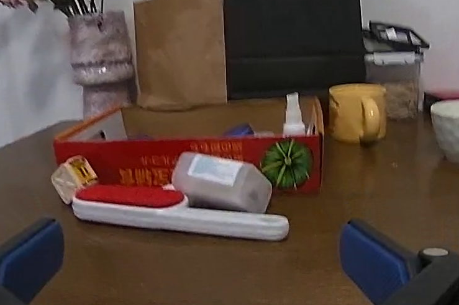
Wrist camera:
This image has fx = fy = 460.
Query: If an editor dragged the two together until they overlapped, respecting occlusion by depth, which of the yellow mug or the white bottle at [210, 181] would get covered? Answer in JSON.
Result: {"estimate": "the yellow mug"}
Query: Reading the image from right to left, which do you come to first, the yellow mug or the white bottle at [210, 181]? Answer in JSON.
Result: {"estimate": "the yellow mug"}
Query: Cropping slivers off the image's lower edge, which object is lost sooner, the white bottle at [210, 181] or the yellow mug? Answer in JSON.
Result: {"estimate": "the white bottle"}
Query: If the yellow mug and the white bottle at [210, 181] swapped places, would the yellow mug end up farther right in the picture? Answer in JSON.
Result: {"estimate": "no"}
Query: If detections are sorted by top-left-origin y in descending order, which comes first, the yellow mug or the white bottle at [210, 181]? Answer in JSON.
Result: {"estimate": "the white bottle"}
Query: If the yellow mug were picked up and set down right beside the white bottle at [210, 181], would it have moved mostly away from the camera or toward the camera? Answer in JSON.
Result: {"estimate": "toward the camera"}
